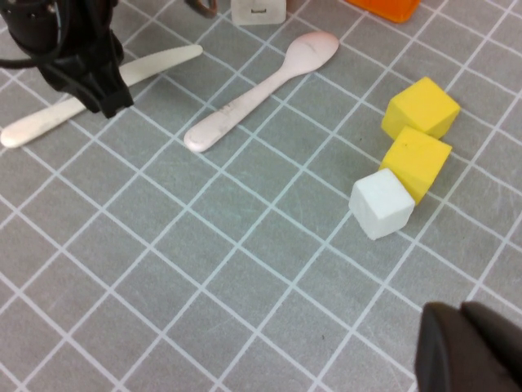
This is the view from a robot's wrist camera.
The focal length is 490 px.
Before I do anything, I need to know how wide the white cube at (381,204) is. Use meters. about 0.042 m
